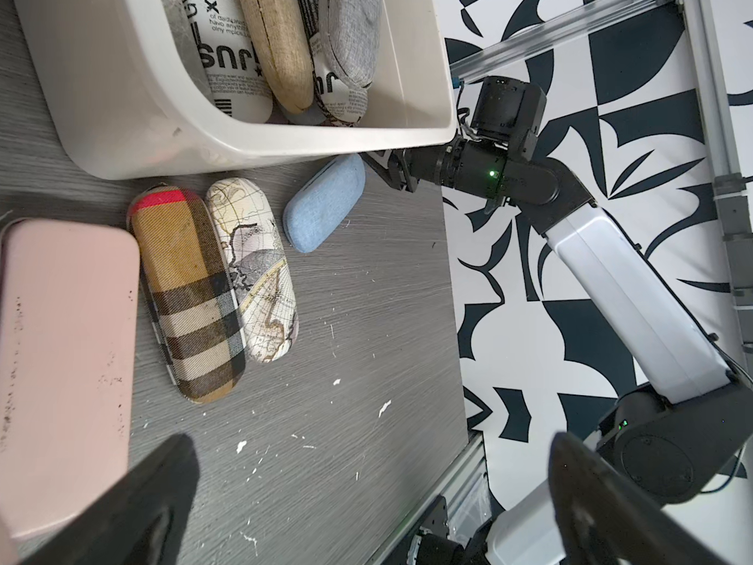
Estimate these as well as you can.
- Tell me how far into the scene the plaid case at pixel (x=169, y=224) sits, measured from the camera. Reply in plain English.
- Looking through the camera, the plaid case at pixel (x=169, y=224) is about 10.2 inches away.
